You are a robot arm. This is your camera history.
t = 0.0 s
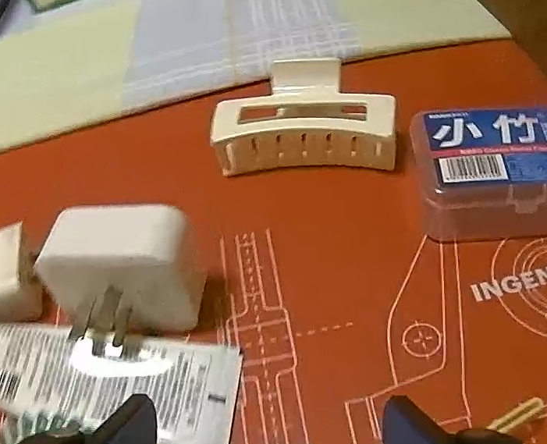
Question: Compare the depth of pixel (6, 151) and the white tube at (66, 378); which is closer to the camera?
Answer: white tube at (66, 378)

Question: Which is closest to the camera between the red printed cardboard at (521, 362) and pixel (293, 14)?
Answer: red printed cardboard at (521, 362)

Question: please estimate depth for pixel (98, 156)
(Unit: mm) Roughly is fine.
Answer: 315

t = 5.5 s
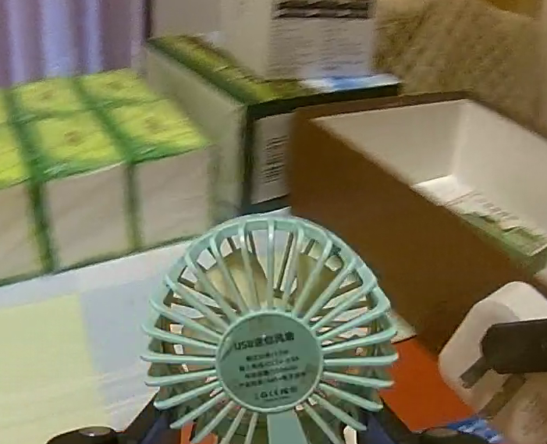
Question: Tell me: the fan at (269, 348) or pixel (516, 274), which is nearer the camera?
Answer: fan at (269, 348)

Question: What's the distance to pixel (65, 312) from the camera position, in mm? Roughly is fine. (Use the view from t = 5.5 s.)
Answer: 447

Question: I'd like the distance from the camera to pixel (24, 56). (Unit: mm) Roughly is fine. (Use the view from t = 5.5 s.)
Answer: 1356

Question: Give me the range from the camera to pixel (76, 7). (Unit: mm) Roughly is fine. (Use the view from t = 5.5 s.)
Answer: 1371

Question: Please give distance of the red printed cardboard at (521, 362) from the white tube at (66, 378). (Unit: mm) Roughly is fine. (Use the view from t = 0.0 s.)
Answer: 171

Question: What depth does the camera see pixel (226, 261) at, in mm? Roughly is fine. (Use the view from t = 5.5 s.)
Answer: 131

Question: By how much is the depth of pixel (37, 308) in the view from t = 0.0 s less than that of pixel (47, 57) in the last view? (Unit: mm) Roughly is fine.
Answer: 1140

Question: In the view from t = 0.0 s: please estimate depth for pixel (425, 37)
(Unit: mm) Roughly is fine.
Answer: 340

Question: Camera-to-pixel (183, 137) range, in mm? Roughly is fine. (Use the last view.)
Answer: 528

